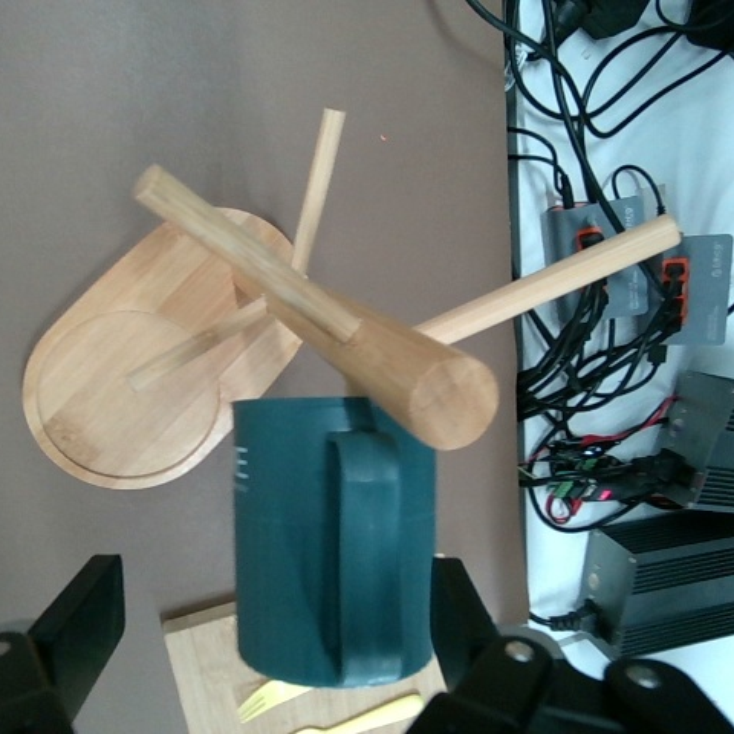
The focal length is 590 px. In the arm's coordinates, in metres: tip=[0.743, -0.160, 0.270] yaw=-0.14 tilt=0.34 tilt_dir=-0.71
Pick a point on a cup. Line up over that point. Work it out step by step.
Cup: pixel (331, 558)
Where the gripper would land: (246, 521)
Error right in the image ≈ 0.022 m
Error up in the image ≈ -0.003 m
Image right, in the arm's axes = (cos(yaw), sin(yaw)) = (cos(-0.14), sin(-0.14)) = (0.990, -0.140)
Image up, in the arm's axes = (-sin(yaw), cos(yaw)) = (0.140, 0.990)
Move = error right × image right + error up × image up = 0.022 × (0.990, -0.140) + (-0.003) × (0.140, 0.990) = (0.021, -0.006) m
Goal = tip + move = (0.743, -0.160) + (0.021, -0.006) = (0.764, -0.166) m
Distance to move = √(0.021² + (-0.006)²) = 0.022 m
Lined up before moving (within 0.02 m)? 0.022 ≥ 0.02, so no
